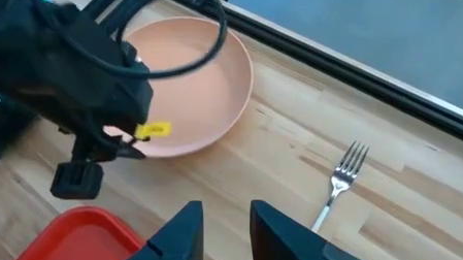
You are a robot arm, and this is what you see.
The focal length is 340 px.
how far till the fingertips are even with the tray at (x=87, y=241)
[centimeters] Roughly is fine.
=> 30 centimeters
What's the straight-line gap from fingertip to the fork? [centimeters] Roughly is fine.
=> 38 centimeters
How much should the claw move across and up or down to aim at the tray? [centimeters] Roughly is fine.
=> 17 centimeters to the left, then 22 centimeters down
